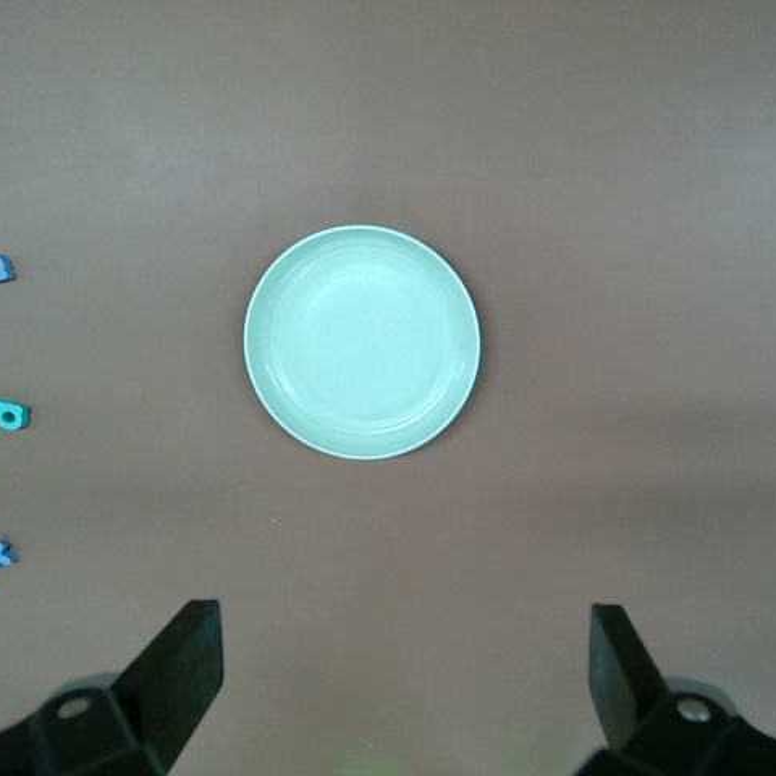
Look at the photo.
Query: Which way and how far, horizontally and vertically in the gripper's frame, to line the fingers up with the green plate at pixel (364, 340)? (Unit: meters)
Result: The in-plane displacement from the gripper axis to the green plate at pixel (364, 340) amounts to 0.063 metres to the left and 0.059 metres up.
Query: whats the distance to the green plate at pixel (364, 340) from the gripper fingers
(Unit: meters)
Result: From the end effector fingertips to the green plate it is 0.403 metres.
